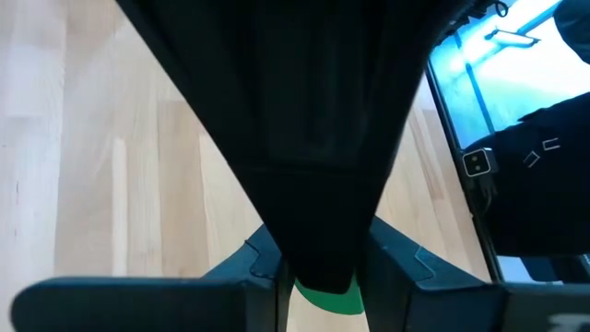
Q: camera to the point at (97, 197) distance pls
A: Its depth is about 31.8 centimeters.
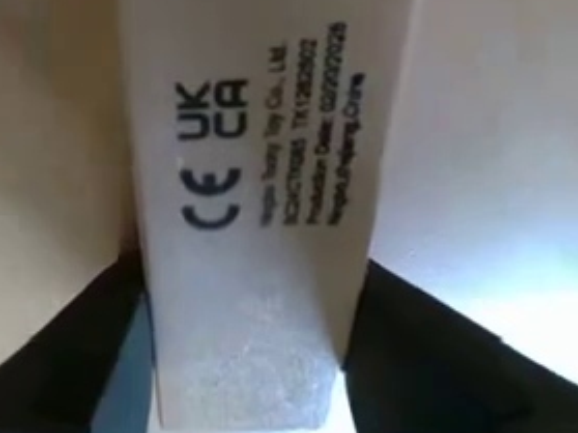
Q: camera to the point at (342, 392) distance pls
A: Its depth is about 11.7 centimeters.
